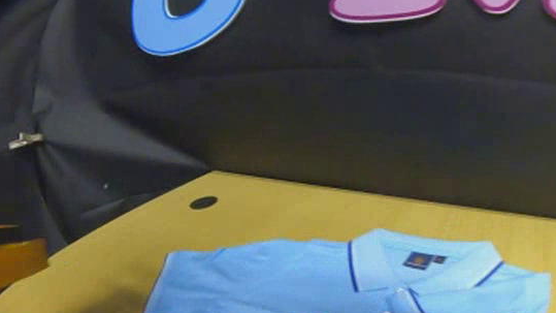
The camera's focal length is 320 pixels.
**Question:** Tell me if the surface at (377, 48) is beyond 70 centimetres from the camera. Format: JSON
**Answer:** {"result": false}

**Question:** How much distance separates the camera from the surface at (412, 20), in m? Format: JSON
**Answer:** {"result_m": 0.283}

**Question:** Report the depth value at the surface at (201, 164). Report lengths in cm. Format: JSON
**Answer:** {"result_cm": 72.2}

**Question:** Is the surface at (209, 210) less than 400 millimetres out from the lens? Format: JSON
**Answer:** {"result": false}

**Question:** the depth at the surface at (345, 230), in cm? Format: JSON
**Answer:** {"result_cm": 40.9}

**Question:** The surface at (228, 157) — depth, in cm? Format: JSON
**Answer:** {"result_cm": 64.0}

